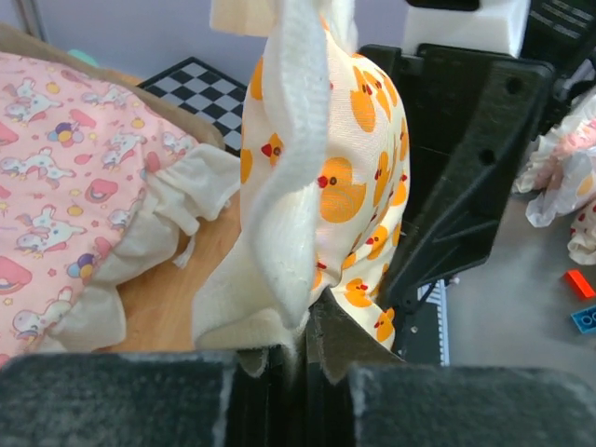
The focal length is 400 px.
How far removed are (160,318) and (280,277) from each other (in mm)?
458

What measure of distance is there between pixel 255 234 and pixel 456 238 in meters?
0.146

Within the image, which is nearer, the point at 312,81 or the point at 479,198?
the point at 312,81

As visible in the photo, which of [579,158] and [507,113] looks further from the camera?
[579,158]

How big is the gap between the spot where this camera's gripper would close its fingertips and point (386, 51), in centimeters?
13.0

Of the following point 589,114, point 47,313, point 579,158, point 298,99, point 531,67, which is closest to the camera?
point 298,99

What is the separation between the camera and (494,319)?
1.980 feet

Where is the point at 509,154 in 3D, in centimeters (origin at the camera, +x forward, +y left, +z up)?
(18.6, -9.9, 3.2)

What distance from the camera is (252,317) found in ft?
0.308

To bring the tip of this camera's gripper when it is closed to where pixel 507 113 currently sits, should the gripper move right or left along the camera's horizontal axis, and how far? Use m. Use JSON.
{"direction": "right", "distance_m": 0.092}

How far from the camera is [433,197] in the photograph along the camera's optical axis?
0.182 m

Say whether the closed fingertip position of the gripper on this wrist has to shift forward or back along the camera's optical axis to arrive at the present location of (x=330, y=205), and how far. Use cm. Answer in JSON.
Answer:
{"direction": "back", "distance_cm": 3.3}

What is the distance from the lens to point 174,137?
477 mm

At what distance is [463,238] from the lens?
0.213 m

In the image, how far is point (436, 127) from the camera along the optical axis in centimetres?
21.3

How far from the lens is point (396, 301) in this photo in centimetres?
17.8

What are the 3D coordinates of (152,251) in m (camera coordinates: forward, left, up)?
(0.453, 0.164, -0.032)

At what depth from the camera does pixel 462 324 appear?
58.7 centimetres

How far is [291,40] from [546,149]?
2.640 feet

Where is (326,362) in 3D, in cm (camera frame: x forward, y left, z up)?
(6.8, -0.5, -2.4)

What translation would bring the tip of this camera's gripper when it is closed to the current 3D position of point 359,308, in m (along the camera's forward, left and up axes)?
(0.005, -0.025, -0.014)

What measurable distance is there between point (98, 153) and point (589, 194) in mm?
779

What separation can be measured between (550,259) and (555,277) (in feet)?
0.124

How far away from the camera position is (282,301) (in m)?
0.090

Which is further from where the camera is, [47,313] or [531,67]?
[47,313]

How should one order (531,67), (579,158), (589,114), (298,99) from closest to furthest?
1. (298,99)
2. (531,67)
3. (579,158)
4. (589,114)

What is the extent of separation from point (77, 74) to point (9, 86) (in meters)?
0.086
